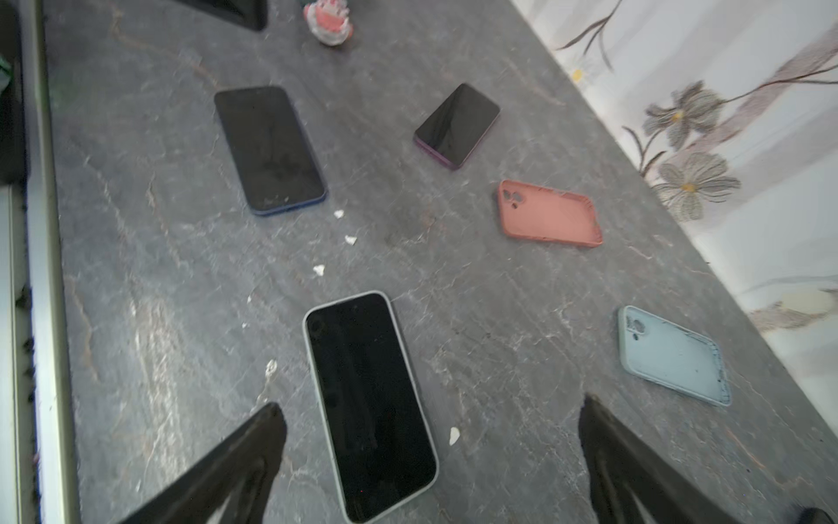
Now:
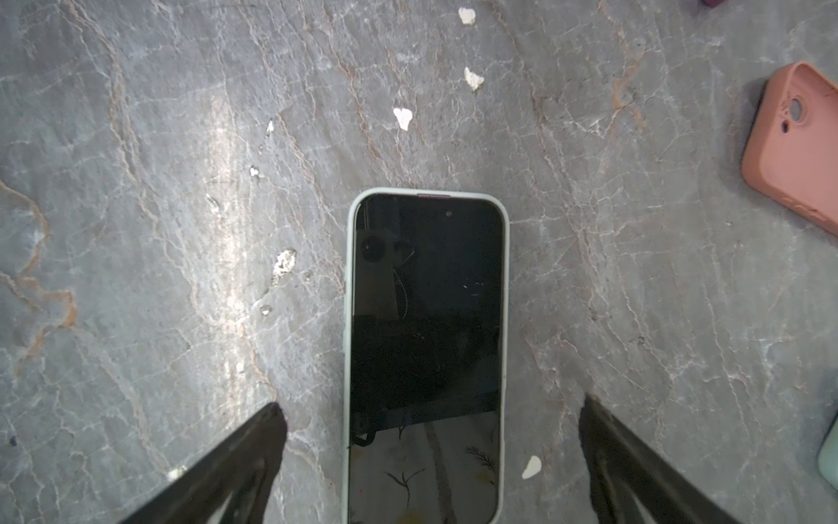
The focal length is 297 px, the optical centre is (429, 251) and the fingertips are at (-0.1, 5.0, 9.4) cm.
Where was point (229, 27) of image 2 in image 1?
[218, 259]
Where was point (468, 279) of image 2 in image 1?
[377, 336]
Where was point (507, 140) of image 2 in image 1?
[377, 261]
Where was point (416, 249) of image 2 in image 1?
[344, 330]
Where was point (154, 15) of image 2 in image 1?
[178, 268]
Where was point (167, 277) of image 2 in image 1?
[203, 401]
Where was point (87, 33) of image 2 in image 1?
[143, 289]
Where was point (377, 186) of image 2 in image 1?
[313, 307]
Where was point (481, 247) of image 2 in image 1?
[378, 317]
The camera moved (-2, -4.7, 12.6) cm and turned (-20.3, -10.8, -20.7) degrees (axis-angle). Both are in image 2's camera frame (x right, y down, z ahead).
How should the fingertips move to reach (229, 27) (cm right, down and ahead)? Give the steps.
Same point in image 1: (218, 259)
Lens distortion: small
Without the rotation = (218, 259) rotated by (20.3, 10.8, 20.7) degrees = (306, 91)
Parallax in x = 306 - 229 = 77 px
Pixels from centre = 306 - 429 = -123 px
Depth = (focal length × move right - pixels from centre × move ahead) / parallax = (297 × (-2) - (-123) × 12.6) / 77 = (-594 - (-1549.8)) / 77 = 955.8 / 77 = 12.4 cm
Right of the camera ≈ -8.4 cm
Down from the camera ≈ -8.8 cm
Offset = (right, down, depth) - fingertips = (-8.4, -8.8, 12.4) - (-0.1, 5.0, 9.4) = (-8.3, -13.8, 3.0) cm
If I closed now, would that point be between the fingertips? no
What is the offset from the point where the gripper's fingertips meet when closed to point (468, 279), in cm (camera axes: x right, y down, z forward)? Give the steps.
Same point in image 1: (377, 336)
Lens distortion: small, but non-square pixels can throw off triangulation
Depth ≈ 14.1 cm
Right of the camera = (x - centre x) × depth / focal length = (468 - 429) × 14.1 / 297 = 1.9 cm
Down from the camera = (y - centre y) × depth / focal length = (279 - 251) × 14.1 / 297 = 1.3 cm
Offset = (right, down, depth) - fingertips = (1.9, 1.3, 14.1) - (-0.1, 5.0, 9.4) = (2.0, -3.7, 4.7) cm
If I closed now, would that point be between the fingertips? no
